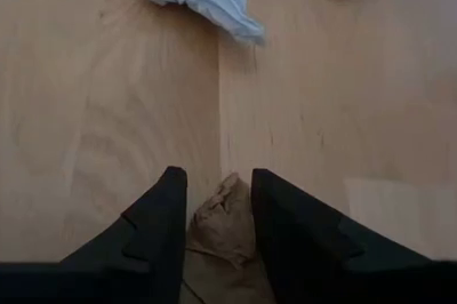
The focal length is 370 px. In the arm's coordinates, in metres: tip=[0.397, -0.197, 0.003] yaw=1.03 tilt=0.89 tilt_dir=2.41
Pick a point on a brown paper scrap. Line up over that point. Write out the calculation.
Brown paper scrap: pixel (222, 228)
Where the gripper would land: (219, 189)
Gap right in the picture: about 0.000 m
Gap up in the picture: about -0.012 m
Picture right, in the arm's axes = (cos(yaw), sin(yaw)) = (cos(1.03), sin(1.03)) = (0.515, 0.857)
Picture up, in the arm's axes = (-sin(yaw), cos(yaw)) = (-0.857, 0.515)
Move = gap right * picture right + gap up * picture up = 0.000 * (0.515, 0.857) + (-0.012) * (-0.857, 0.515) = (0.010, -0.006) m
Goal = tip + move = (0.397, -0.197) + (0.010, -0.006) = (0.407, -0.203) m
Distance to move = sqrt(0.010^2 + (-0.006)^2) = 0.012 m
Lined up already (within 0.02 m)? 0.012 < 0.02, so yes
